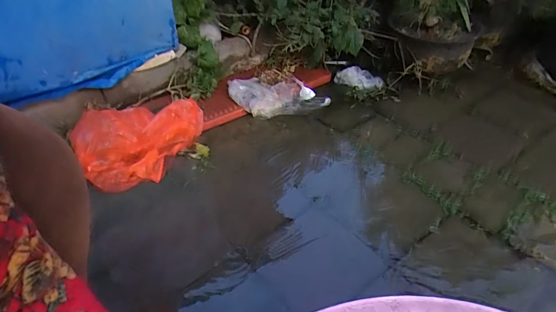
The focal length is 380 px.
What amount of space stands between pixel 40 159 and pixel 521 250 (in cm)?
79.3

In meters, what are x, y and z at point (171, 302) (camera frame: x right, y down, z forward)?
(-0.185, 0.254, 0.656)

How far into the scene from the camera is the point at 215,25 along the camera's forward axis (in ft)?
4.126

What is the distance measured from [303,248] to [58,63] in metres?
0.779

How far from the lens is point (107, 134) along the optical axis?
91.6cm

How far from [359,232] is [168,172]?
46.5 centimetres

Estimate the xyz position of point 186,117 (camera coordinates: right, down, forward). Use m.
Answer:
(-0.237, -0.100, 0.982)

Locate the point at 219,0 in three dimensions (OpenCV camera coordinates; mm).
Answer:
(-203, -542, 1305)

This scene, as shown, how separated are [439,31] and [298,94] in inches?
20.23

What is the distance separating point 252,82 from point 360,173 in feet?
1.434

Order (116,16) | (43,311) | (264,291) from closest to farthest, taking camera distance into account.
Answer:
(43,311) < (264,291) < (116,16)

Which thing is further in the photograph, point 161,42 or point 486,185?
point 161,42

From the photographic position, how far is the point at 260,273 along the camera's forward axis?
2.249 ft

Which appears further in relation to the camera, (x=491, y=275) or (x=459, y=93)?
(x=459, y=93)

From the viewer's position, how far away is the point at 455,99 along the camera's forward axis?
1140 millimetres

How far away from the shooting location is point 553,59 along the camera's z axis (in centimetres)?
122.4

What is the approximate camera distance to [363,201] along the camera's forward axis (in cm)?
85.8

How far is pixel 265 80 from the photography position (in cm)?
114.7

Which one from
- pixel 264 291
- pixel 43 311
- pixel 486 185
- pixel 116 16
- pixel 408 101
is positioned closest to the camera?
pixel 43 311

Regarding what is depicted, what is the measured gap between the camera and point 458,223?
75.2cm

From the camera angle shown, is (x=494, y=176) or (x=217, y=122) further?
(x=217, y=122)

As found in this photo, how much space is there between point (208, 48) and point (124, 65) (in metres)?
0.246

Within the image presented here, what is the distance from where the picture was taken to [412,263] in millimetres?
698
